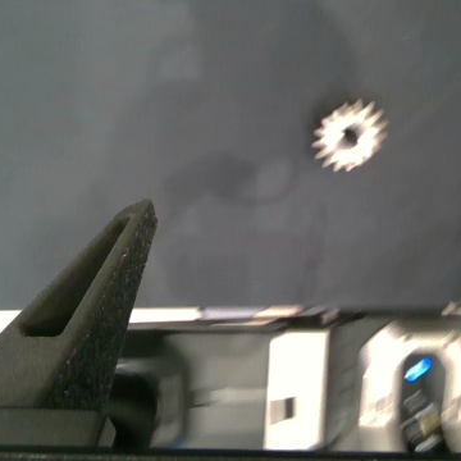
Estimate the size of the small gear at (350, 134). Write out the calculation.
Physical span ~ 4.2 cm
Edge pixels: (324, 161), (373, 112)
Apparent span = sqrt((373 - 324)**2 + (161 - 112)**2) = 69 px
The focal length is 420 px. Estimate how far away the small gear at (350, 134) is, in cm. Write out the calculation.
Depth = focal length * physical span / apparent span = 420 * 4.2 / 69 = 25.6 cm
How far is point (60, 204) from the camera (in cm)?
28.9
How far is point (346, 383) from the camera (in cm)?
49.7
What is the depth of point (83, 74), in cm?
24.3
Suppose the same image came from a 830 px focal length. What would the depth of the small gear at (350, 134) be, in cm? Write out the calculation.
Depth = focal length * physical span / apparent span = 830 * 4.2 / 69 = 50.5 cm
